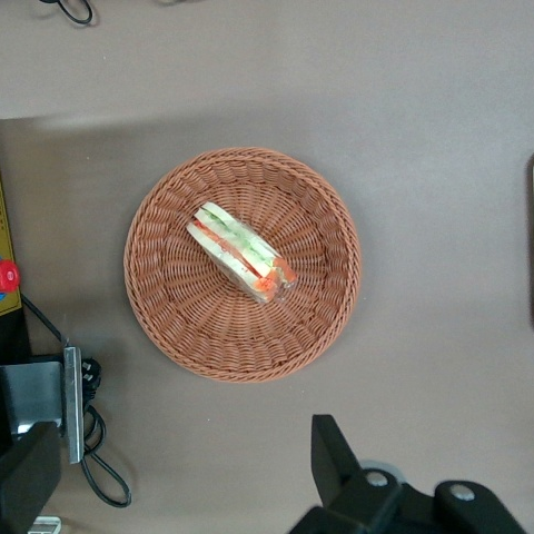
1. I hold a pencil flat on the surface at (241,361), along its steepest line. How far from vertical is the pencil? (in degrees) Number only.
40
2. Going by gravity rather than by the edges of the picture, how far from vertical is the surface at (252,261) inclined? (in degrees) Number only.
54
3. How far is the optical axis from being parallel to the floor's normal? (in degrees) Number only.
7
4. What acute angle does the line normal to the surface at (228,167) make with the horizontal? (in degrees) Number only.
31
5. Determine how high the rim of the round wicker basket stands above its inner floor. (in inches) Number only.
2
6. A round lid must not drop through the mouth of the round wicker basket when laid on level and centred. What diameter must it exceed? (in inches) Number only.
11
